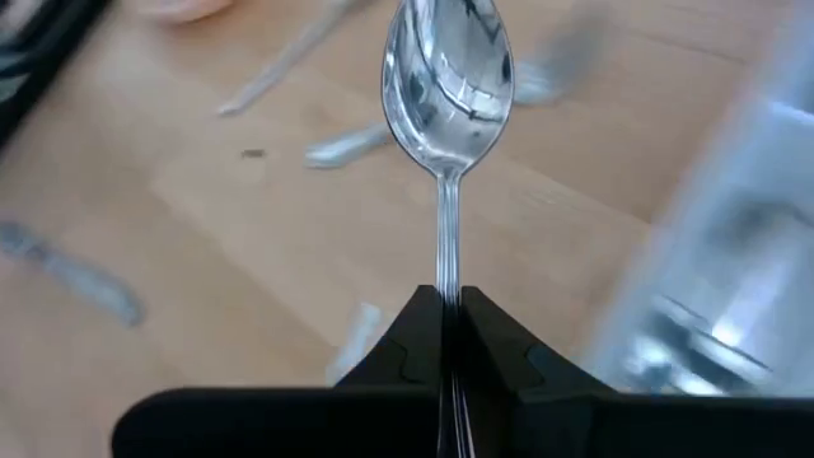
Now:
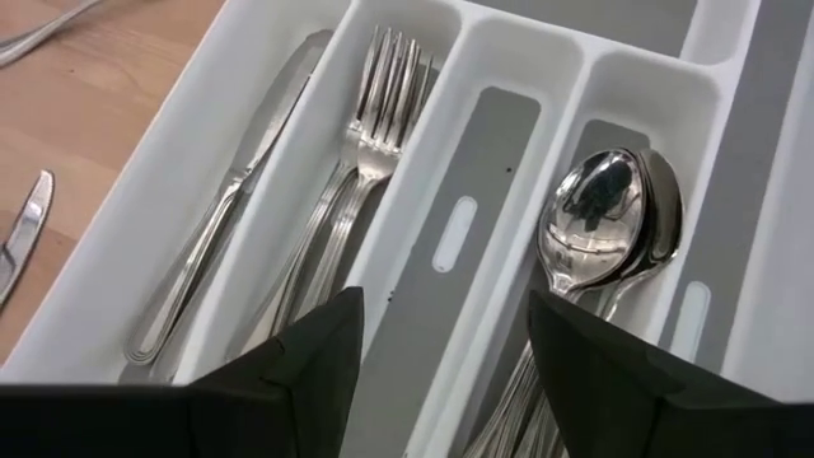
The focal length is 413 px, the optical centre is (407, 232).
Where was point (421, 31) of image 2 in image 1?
out of view
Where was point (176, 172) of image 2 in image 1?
hidden
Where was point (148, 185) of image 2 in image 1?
hidden
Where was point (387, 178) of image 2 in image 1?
out of view
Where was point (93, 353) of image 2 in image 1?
out of view
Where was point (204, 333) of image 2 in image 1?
out of view
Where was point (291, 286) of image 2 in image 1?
out of view
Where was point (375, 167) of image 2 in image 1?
out of view
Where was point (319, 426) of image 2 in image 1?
on the gripper
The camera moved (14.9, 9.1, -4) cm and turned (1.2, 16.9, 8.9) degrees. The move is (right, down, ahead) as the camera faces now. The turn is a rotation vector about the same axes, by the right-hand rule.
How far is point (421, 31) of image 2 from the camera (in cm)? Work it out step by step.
Match in image 1: out of view, so can't triangulate
Depth by eye ≈ 21.0 cm
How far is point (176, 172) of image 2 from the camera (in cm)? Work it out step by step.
Match in image 1: hidden, so can't triangulate
Depth by eye ≈ 20.7 cm
